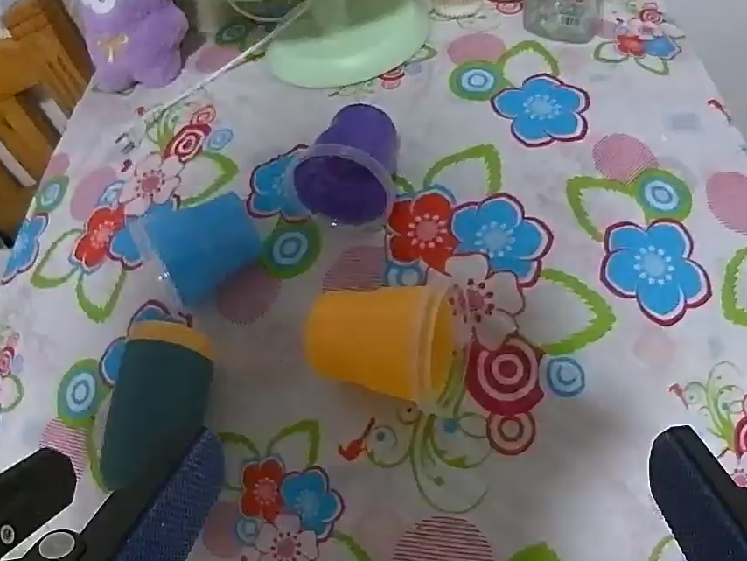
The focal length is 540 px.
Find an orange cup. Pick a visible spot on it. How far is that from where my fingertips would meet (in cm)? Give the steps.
Where the fingertips would meet: at (439, 429), depth ≈ 12.9 cm
Orange cup: at (378, 338), depth ≈ 28.6 cm
Ahead = object depth - fingertip depth = 28.6 - 12.9 = 15.7 cm
Right of the fingertips ≈ -3.2 cm
Down from the fingertips ≈ -0.6 cm
Distance = √(ahead² + right² + down²) = √(15.7² + (-3.2)² + (-0.6)²) = 16.0 cm
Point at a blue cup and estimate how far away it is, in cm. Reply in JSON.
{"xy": [205, 245], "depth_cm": 34.6}
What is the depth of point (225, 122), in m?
0.49
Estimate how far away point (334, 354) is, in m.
0.30
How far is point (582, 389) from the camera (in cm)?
32.3
